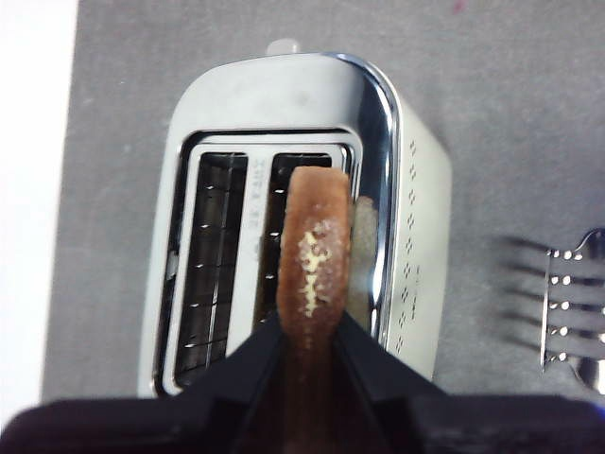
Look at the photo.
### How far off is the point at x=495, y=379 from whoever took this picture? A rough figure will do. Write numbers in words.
thirty-four centimetres

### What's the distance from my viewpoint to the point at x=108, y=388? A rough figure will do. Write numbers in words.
fifty-five centimetres

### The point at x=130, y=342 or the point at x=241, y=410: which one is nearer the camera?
the point at x=241, y=410

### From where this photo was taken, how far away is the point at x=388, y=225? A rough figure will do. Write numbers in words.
twenty-one centimetres

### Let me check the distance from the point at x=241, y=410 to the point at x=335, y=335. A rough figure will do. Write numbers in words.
four centimetres

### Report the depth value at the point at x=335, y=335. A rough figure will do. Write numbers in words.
eleven centimetres

